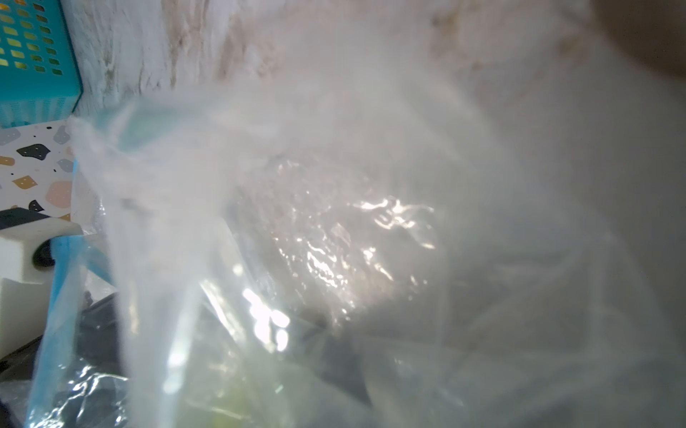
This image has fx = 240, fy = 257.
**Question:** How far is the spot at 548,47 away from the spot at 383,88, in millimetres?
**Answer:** 34

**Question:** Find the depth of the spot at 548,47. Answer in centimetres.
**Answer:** 4.4

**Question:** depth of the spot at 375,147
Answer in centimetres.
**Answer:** 7.0

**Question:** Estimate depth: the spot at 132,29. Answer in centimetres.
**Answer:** 17.0

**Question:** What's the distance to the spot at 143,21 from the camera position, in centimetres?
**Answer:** 15.6

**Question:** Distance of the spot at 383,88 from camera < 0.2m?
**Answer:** Yes.

